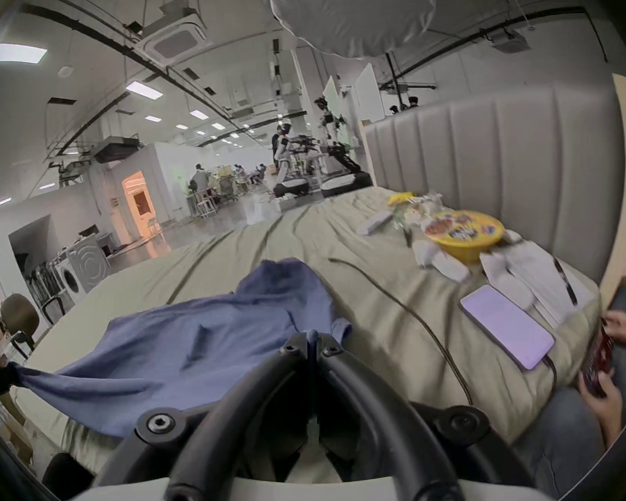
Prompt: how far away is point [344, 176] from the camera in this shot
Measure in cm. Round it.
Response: 288

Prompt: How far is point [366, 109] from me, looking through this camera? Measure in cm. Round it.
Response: 269

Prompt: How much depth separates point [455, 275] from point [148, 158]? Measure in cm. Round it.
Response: 497

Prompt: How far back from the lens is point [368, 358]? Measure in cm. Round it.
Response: 26

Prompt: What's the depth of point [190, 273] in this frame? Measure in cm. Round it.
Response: 68

